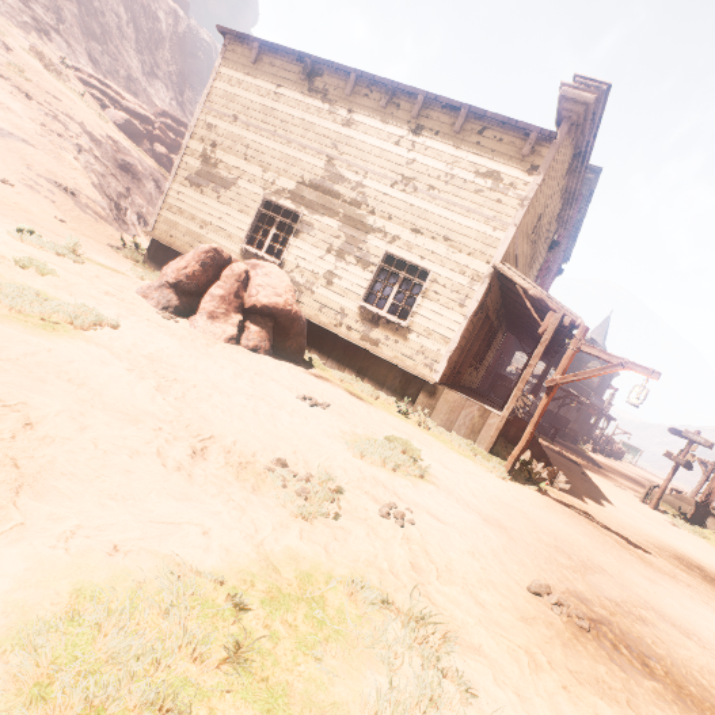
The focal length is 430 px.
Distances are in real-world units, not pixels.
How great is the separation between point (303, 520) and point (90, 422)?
1767 mm

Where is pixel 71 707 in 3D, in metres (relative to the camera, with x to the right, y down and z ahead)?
(-0.95, 1.17, 1.45)

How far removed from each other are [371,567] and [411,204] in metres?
9.67

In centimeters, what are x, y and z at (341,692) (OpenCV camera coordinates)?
(-7, 157, 194)

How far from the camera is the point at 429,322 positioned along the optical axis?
1063cm

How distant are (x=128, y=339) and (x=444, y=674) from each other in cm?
526

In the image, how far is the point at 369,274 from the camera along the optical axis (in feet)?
37.1

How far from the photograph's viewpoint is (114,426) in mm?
3537

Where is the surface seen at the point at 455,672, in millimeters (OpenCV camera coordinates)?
(566, 1817, 2356)

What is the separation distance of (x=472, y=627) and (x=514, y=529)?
2.96 m

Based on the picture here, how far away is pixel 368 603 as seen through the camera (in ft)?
8.49

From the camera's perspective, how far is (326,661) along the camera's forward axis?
2.10m

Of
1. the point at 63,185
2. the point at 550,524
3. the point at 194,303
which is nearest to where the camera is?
the point at 550,524

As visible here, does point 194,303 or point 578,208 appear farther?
point 578,208

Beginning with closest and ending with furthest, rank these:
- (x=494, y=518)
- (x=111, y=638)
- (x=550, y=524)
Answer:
1. (x=111, y=638)
2. (x=494, y=518)
3. (x=550, y=524)

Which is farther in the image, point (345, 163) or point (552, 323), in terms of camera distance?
point (345, 163)

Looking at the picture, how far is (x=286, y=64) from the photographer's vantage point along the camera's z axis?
1271 centimetres

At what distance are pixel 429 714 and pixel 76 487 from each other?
7.52 feet

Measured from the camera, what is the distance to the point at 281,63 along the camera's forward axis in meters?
12.8

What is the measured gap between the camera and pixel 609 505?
11.2m

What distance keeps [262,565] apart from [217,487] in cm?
83

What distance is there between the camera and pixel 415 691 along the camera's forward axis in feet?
6.63

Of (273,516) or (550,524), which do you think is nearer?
(273,516)
